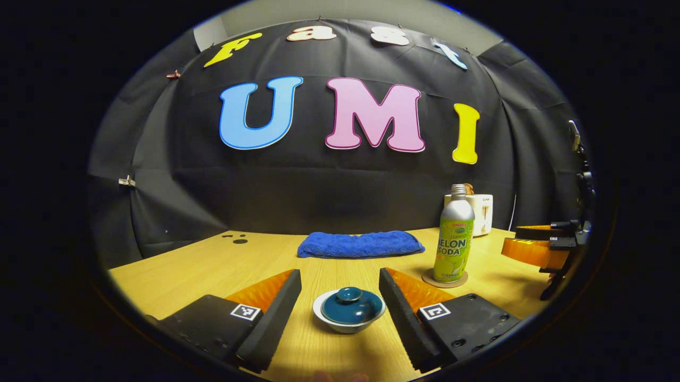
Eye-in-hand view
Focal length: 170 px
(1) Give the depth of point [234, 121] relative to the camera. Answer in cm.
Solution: 47.8
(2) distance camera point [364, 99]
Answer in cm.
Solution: 50.3
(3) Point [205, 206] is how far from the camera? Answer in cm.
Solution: 53.1
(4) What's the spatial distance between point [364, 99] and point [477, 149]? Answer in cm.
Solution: 52.7
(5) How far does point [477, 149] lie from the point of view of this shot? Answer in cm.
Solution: 52.1
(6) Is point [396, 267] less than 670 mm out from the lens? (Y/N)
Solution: Y
